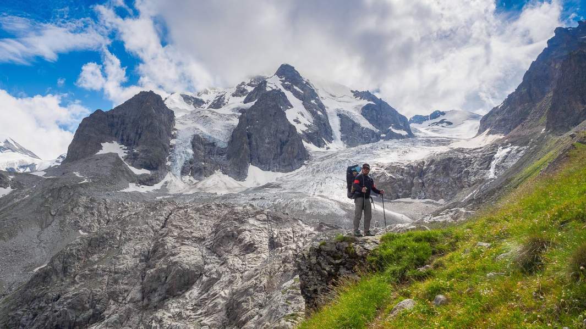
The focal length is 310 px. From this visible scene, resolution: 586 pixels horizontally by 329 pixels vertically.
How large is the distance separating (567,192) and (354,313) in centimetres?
668

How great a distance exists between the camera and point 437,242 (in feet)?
35.0

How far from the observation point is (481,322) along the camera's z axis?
16.9 feet

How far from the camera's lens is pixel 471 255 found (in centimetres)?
815

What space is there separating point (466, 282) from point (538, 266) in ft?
5.16

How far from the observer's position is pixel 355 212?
14641mm

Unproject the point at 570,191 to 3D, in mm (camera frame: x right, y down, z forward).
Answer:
(7469, 726, 8336)

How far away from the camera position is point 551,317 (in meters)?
4.41

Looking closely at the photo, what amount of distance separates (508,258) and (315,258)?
6.98 metres

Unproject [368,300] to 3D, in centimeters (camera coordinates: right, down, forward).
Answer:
(199, 357, 812)

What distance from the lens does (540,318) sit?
178 inches

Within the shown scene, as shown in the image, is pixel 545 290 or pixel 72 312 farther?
pixel 72 312

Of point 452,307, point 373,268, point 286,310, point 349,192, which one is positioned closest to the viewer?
point 452,307

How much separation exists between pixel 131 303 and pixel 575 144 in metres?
108

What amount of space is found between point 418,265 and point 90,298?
84.7 m

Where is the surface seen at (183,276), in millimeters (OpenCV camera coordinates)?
(-25804, 26452, 72938)

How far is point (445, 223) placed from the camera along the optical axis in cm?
5694

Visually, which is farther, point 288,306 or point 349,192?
point 288,306

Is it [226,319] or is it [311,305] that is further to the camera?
[226,319]

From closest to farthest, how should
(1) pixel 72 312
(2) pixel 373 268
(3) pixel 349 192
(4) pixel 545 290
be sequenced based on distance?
(4) pixel 545 290, (2) pixel 373 268, (3) pixel 349 192, (1) pixel 72 312

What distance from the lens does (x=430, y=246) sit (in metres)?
10.4

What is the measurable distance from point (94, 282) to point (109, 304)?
8112 millimetres

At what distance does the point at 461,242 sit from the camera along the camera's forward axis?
10.1m
